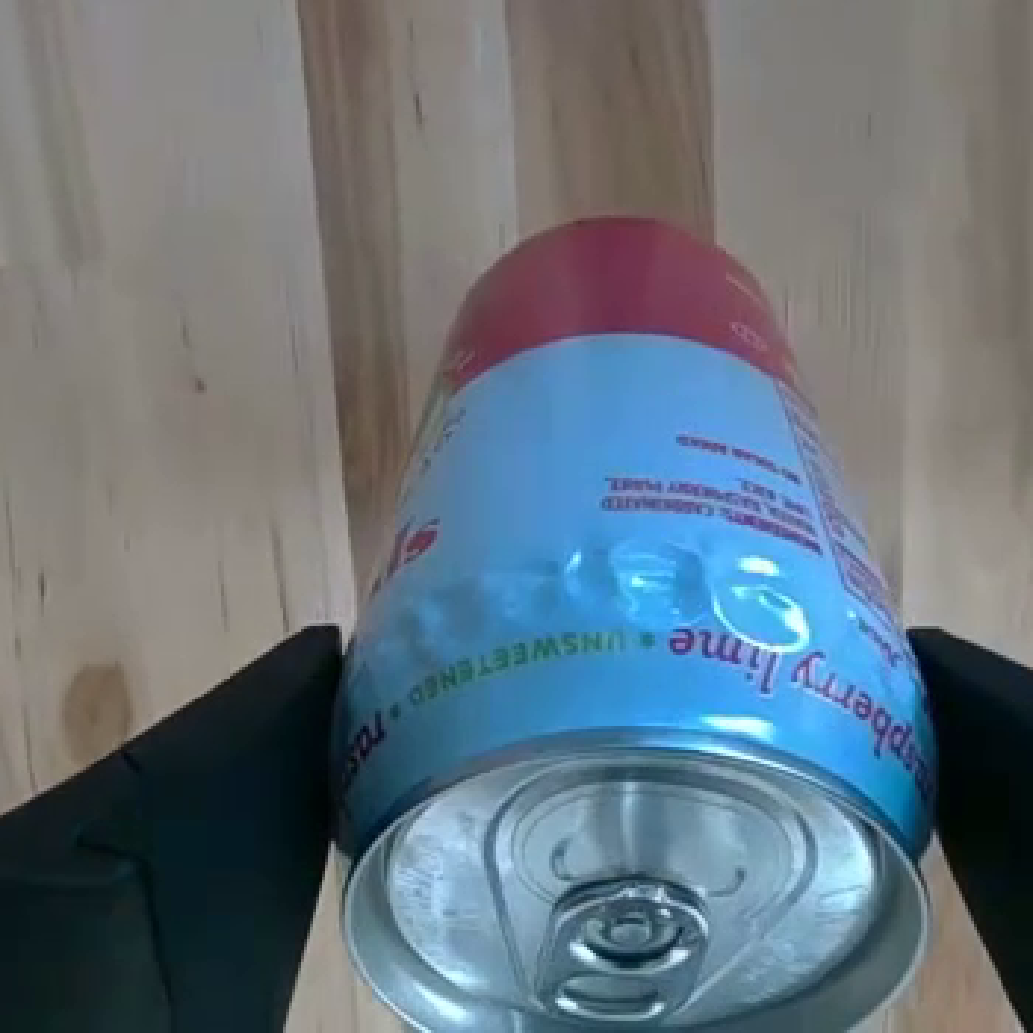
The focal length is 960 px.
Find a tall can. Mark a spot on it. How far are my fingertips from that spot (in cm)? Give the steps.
Where the fingertips would meet: pixel (649, 667), depth ≈ 10.9 cm
Tall can: pixel (638, 751), depth ≈ 7.7 cm
Ahead = object depth − fingertip depth = 7.7 − 10.9 = -3.2 cm
Right of the fingertips ≈ -0.4 cm
Down from the fingertips ≈ 0.1 cm
Total distance = √(ahead² + right² + down²) = √((-3.2)² + (-0.4)² + 0.1²) = 3.2 cm
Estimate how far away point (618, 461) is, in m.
0.10
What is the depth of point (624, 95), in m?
0.21
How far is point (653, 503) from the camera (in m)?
0.09
